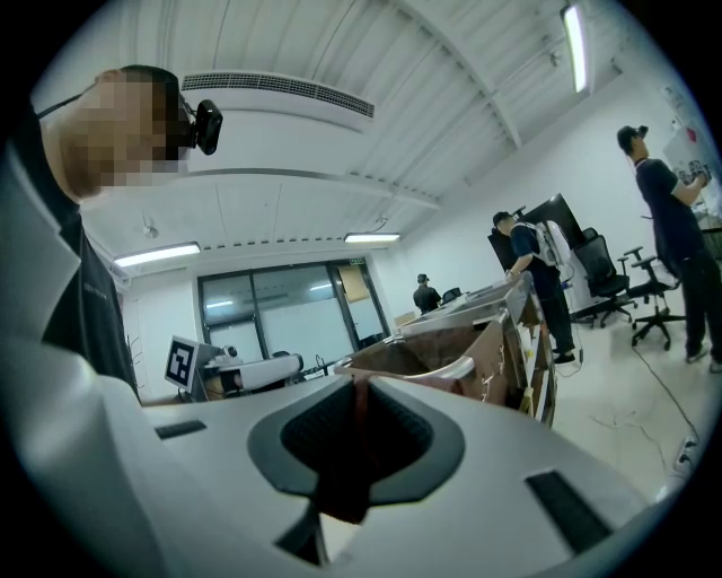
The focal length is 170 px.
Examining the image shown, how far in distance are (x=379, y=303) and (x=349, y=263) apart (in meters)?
1.171

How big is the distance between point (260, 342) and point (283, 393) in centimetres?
318.7

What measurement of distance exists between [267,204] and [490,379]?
8.613ft

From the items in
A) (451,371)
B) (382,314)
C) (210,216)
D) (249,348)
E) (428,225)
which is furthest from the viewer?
(382,314)

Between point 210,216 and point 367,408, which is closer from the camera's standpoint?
point 367,408

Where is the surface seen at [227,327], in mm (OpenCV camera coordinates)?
(-2305, 700, 2471)

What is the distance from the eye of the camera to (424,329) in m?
0.553

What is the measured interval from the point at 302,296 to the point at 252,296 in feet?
3.182

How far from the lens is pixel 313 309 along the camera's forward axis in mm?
3300

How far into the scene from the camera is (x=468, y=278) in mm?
2945

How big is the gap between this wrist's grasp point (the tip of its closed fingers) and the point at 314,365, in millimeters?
3246

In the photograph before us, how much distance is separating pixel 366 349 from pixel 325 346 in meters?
2.790

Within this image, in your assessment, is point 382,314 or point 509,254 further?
point 382,314

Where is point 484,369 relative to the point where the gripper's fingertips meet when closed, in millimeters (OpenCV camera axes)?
(204, 78, 113)

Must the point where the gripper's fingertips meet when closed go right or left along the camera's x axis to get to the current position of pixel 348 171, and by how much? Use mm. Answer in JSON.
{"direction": "left", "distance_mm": 150}

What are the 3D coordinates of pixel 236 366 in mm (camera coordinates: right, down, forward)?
(-154, 98, 173)

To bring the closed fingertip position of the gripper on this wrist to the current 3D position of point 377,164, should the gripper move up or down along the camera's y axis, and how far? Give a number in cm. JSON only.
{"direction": "up", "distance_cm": 167.4}

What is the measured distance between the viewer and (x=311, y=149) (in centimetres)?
122.1

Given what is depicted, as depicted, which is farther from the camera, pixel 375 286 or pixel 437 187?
pixel 375 286

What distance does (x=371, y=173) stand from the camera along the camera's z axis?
207.1 cm

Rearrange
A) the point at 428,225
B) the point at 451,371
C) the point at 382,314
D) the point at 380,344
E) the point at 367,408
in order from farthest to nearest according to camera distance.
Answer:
the point at 382,314
the point at 428,225
the point at 380,344
the point at 451,371
the point at 367,408

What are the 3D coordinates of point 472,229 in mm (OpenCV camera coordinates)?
(2091, -1084, 2761)

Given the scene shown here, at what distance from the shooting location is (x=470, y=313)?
42.2 centimetres

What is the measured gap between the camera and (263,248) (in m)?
2.751

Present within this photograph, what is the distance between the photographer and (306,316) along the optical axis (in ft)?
10.454

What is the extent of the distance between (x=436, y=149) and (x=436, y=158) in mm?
191

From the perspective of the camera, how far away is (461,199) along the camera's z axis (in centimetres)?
277.9
